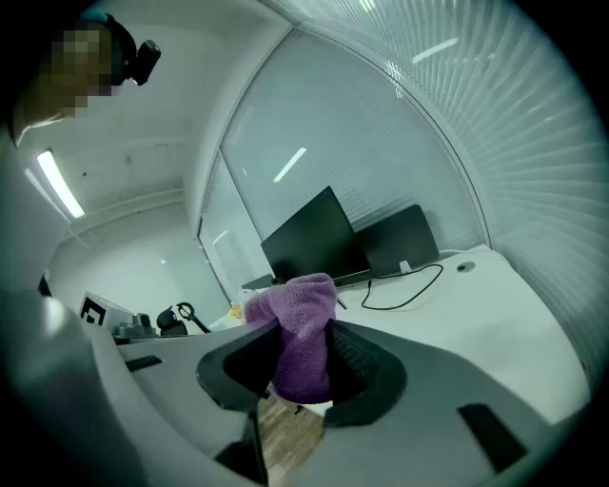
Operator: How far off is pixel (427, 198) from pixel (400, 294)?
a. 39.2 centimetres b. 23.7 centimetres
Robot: a
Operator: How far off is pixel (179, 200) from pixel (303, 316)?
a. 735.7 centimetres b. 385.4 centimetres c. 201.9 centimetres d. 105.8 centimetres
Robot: b
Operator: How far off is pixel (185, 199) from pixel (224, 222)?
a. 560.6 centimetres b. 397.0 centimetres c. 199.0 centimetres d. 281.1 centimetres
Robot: c
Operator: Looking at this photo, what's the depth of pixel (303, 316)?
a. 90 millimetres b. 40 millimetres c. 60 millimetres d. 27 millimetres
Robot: a
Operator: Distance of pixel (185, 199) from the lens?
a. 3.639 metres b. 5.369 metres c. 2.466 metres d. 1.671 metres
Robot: c
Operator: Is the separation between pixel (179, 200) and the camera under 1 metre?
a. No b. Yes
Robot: a
